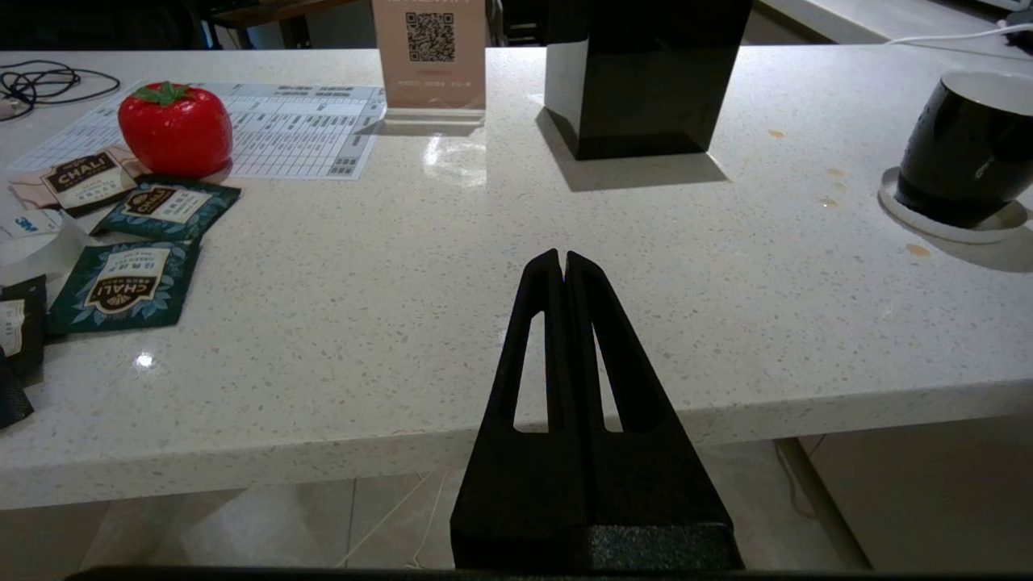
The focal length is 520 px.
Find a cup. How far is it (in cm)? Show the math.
Pixel: (964, 146)
Edge pixels: (958, 226), (982, 72)
Apparent size = √((982 − 958)² + (226 − 72)²) = 156 px
True size ≈ 12.0 cm
Depth = focal length × true size ÷ apparent size = 520 × 12.0 ÷ 156 = 40.0 cm
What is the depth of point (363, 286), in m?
0.35
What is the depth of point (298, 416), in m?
0.27
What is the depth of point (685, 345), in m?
0.32
